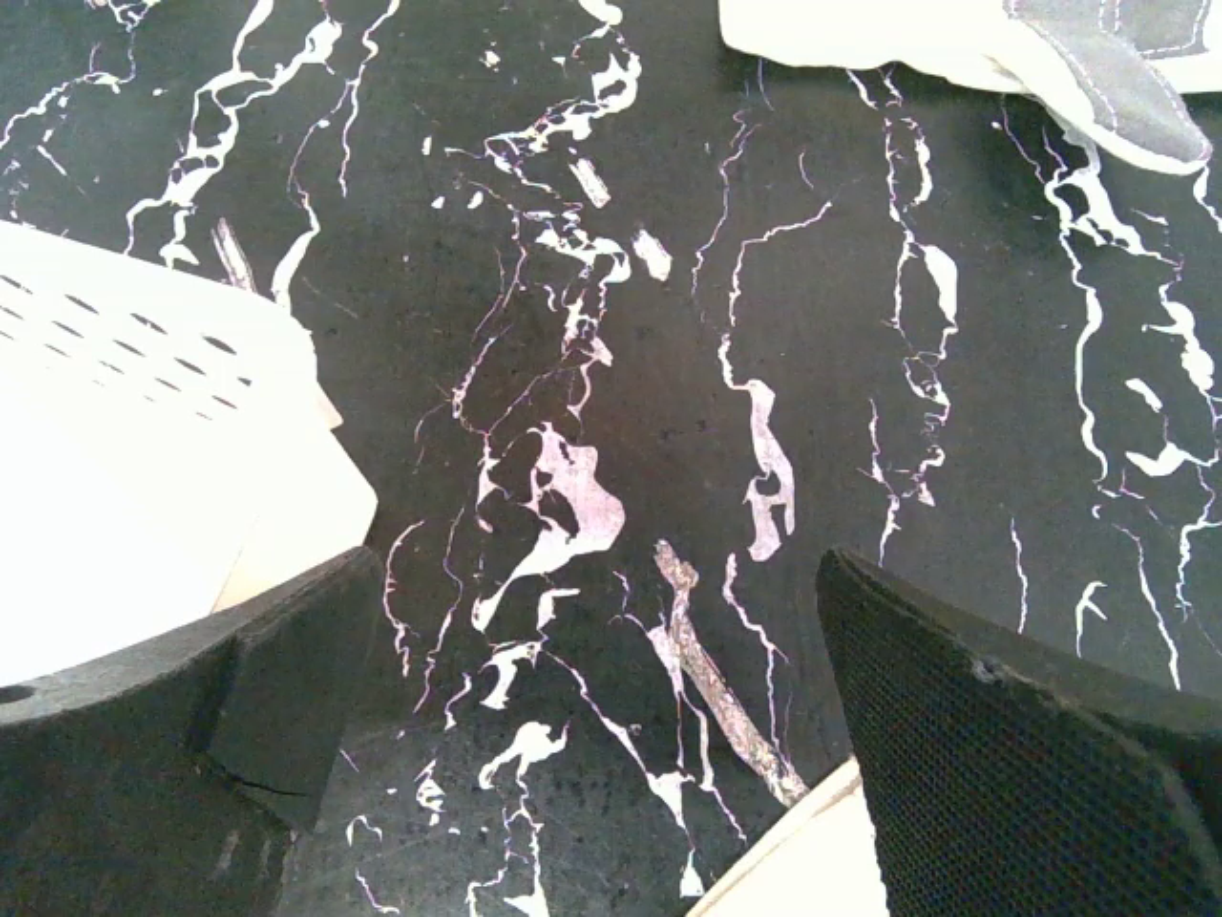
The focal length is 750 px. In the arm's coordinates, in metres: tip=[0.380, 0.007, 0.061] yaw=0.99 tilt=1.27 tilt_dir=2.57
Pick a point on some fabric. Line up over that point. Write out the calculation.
Fabric: pixel (1110, 65)
Spot straight below the gripper: (605, 614)
Error right in the image: about 0.155 m
Error up in the image: about 0.165 m
Image right, in the arm's axes = (cos(yaw), sin(yaw)) = (cos(0.99), sin(0.99)) = (0.549, 0.836)
Image up, in the arm's axes = (-sin(yaw), cos(yaw)) = (-0.836, 0.549)
Move = error right * image right + error up * image up = 0.155 * (0.549, 0.836) + 0.165 * (-0.836, 0.549) = (-0.053, 0.220) m
Goal = tip + move = (0.380, 0.007) + (-0.053, 0.220) = (0.327, 0.227) m
Distance to move = sqrt((-0.053)^2 + 0.220^2) = 0.226 m
Already lined up (within 0.02 m)? 0.226 >= 0.02, so no
